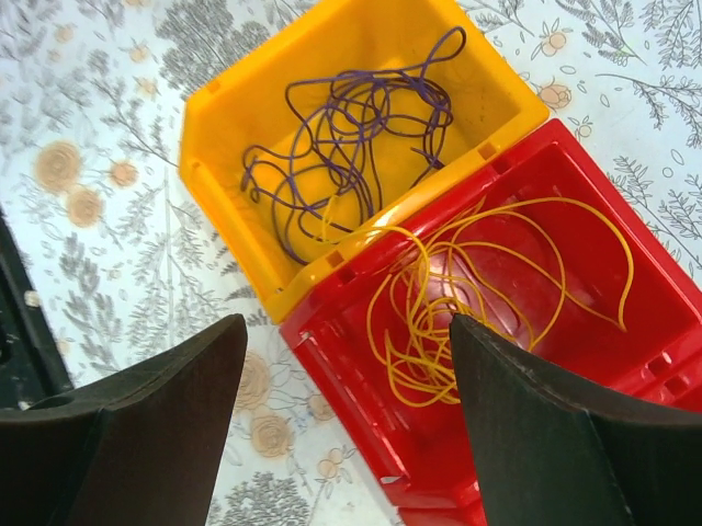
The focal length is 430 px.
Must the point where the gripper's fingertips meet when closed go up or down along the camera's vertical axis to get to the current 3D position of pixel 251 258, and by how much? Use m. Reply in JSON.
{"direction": "up", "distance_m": 0.025}

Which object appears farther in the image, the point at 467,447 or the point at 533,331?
the point at 533,331

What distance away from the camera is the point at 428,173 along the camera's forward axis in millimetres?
281

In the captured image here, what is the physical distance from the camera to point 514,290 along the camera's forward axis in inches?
10.43

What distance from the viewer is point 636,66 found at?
272 mm

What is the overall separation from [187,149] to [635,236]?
0.778 ft

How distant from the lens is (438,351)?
253 mm

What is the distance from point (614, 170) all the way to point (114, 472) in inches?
11.83

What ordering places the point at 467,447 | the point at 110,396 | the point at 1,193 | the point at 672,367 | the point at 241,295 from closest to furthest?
the point at 110,396
the point at 672,367
the point at 467,447
the point at 241,295
the point at 1,193

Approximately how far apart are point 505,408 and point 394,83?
9.51 inches

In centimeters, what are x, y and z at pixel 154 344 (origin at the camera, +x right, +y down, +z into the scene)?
(-13.8, 5.4, 29.9)

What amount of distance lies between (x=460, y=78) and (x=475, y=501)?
0.699ft

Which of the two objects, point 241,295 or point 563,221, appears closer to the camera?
point 563,221

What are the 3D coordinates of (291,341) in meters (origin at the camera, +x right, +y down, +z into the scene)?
(-0.034, 0.042, 0.246)

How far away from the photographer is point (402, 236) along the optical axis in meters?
0.20

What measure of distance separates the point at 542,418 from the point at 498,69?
0.18m

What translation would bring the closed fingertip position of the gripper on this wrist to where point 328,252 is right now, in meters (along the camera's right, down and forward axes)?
(-0.010, -0.026, 0.059)

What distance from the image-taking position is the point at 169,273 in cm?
30.2

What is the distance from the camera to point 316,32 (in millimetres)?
223

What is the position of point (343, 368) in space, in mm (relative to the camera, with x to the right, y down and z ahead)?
(-4, 56, 241)

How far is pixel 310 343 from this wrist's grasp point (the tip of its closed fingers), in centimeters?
9.3

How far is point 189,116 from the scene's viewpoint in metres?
0.23

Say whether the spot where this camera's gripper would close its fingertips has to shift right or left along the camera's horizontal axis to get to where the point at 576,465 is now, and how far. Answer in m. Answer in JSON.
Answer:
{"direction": "right", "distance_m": 0.036}

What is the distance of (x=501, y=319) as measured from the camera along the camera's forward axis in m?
0.27

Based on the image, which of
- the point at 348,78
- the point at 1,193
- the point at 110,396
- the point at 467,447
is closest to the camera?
the point at 110,396

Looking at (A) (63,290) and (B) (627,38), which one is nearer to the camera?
(B) (627,38)

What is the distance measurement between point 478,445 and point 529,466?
3.4 centimetres
